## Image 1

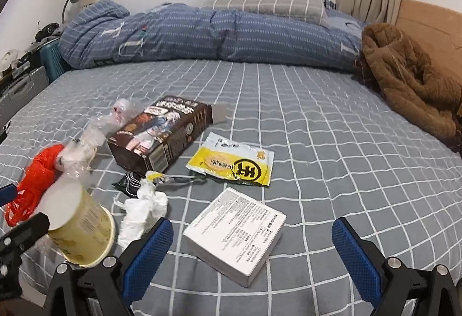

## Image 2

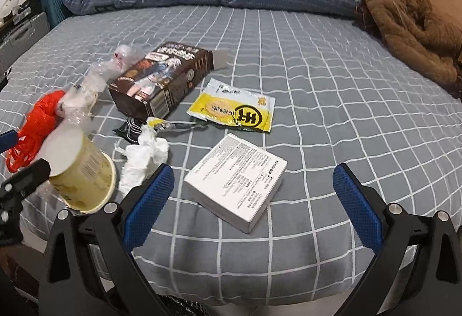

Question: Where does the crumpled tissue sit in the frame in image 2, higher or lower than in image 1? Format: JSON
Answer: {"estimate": "higher"}

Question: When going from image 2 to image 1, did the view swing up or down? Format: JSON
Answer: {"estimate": "up"}

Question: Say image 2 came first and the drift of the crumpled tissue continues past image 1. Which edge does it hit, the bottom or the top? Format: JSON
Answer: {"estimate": "the bottom"}

